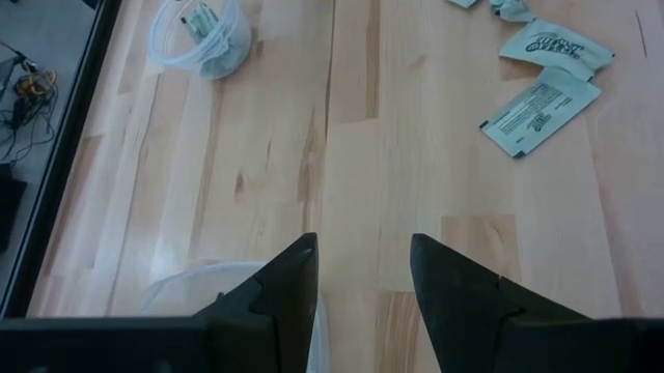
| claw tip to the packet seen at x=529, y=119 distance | 6.5 in |
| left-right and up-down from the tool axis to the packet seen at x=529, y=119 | right 4.4 in / up 1.0 in |
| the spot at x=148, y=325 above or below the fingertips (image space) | below |
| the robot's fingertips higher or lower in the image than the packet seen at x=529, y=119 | lower |
